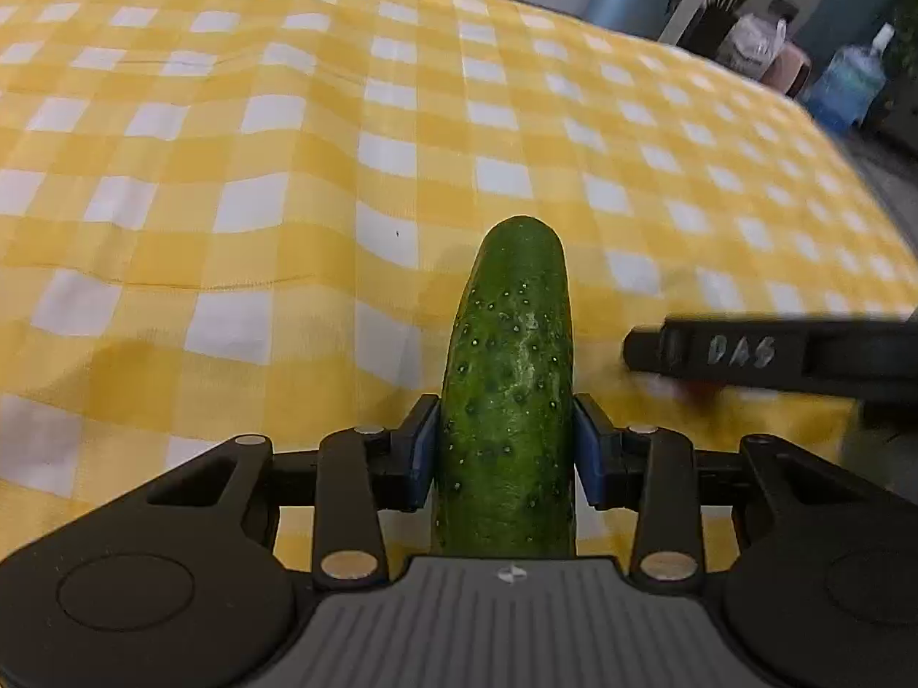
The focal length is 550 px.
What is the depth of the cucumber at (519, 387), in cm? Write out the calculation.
Actual span ~ 3.4 cm
Edges: (442, 387), (572, 387)
Span in pixels = 572 - 442 = 130 px
Depth = focal length * actual span / span in pixels = 550 * 3.4 / 130 = 14.4 cm
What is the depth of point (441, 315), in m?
0.21
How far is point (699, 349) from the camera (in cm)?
17.8
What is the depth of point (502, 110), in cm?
32.3
